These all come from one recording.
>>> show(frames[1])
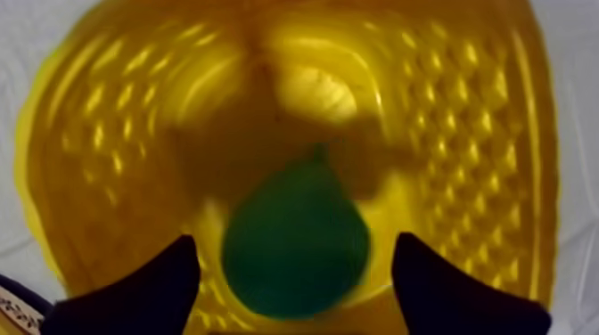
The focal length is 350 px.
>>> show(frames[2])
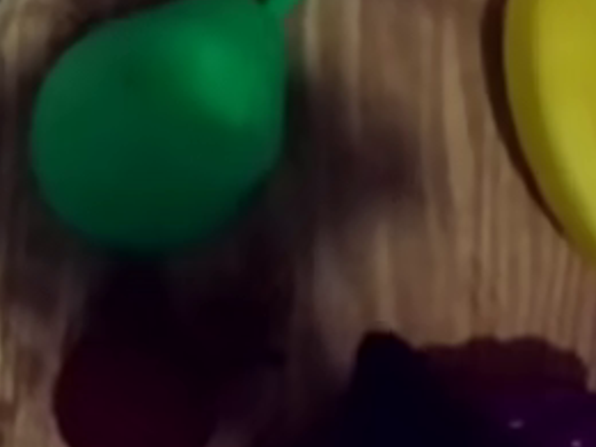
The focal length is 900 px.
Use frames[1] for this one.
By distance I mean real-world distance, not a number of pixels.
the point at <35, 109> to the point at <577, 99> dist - 404 millimetres.
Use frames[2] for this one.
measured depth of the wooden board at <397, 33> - 261 millimetres.
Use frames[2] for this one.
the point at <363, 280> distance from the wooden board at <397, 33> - 76 millimetres.
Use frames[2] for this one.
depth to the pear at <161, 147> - 208 millimetres.
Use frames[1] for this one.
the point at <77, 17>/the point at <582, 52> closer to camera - The point at <77, 17>.
